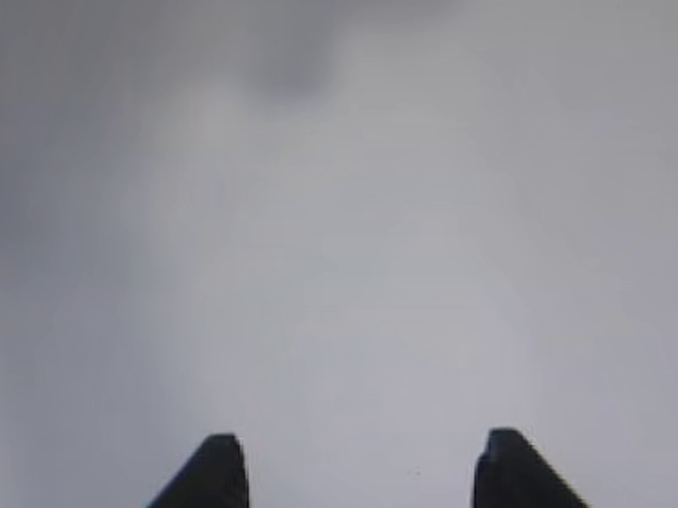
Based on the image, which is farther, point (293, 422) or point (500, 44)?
point (293, 422)

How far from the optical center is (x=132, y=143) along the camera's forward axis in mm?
256

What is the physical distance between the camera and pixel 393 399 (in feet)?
0.895

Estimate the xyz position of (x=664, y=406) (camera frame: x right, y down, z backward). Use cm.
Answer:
(10.2, 4.8, -27.4)

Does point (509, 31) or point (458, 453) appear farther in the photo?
point (458, 453)

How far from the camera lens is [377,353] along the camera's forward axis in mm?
270

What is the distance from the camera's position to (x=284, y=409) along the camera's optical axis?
27.3 cm

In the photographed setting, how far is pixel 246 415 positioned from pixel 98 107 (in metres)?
0.101

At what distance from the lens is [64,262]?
0.263 metres

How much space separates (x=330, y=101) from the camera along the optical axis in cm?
25.4

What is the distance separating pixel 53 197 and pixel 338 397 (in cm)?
10.3

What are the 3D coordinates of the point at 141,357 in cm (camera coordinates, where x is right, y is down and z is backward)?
(-6.0, 3.1, -26.9)

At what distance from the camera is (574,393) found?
10.74 inches

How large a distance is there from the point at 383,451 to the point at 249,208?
0.087 metres

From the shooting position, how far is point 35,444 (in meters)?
0.274

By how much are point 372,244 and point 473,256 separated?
0.031 metres

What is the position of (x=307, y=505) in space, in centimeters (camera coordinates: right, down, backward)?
(-1.0, 8.0, -27.9)

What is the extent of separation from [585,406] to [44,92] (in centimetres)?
18.6

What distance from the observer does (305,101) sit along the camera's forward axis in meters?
0.254

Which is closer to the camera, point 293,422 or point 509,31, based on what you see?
point 509,31

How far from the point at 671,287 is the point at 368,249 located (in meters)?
0.093
